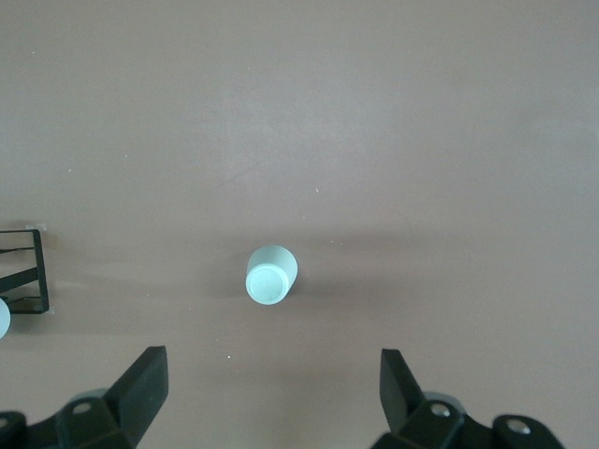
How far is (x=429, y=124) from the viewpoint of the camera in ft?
1.710

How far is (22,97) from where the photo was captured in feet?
1.713

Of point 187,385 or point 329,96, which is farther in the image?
point 187,385

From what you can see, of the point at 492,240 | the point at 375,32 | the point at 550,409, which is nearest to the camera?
the point at 375,32

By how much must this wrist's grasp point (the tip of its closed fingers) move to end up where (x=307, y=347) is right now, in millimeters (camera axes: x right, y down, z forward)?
(20, 132, 406)

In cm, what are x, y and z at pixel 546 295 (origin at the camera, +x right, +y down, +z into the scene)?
(37.7, 10.7, 55.4)

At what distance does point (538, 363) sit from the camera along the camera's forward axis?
1.868 feet

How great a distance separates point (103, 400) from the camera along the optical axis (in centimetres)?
11.2

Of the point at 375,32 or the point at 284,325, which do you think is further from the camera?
the point at 284,325

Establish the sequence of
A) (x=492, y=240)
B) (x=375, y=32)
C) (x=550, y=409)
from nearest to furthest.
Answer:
(x=375, y=32), (x=492, y=240), (x=550, y=409)

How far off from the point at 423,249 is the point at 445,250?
0.033 m

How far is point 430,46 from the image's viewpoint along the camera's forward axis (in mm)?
507

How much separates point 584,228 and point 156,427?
744 mm

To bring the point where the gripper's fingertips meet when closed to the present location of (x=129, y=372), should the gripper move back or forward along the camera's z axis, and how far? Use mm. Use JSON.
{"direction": "back", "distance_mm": 39}

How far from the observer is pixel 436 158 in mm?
528

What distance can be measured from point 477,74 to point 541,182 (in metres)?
0.185

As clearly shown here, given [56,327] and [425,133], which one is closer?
[425,133]

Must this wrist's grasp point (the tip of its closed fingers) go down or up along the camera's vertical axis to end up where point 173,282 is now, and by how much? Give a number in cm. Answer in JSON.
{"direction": "down", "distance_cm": 2.8}

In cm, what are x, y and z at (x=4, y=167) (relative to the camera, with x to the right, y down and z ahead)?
(-44.5, -8.7, 53.6)

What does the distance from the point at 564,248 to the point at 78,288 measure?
29.56 inches

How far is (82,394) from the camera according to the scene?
0.583 m

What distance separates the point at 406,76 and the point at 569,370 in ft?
1.726

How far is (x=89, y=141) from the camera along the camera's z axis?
53.0cm

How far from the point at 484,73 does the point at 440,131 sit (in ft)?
0.329

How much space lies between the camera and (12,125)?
0.528 m

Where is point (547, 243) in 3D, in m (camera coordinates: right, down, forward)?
(0.371, 0.027, 0.543)

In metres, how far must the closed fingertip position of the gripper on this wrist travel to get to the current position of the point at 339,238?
0.390
